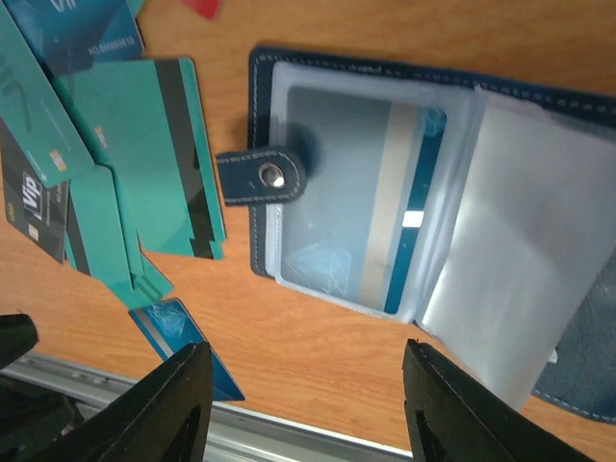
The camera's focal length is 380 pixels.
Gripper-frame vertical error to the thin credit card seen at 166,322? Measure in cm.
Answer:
The gripper's vertical error to the thin credit card seen at 166,322, expressed in its own frame, is 8.9 cm down.
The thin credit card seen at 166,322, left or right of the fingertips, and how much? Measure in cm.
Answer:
Close to 9.1 cm to the left.
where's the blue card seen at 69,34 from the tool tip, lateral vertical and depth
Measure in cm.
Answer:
You'd move 10.6 cm to the left, 7.7 cm up and 11.4 cm forward.
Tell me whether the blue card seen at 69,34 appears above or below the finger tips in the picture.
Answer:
The blue card seen at 69,34 appears above the finger tips in the picture.
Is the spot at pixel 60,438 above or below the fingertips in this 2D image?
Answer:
The spot at pixel 60,438 appears below the fingertips in the 2D image.
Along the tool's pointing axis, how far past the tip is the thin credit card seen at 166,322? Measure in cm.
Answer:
12.0 cm or so.
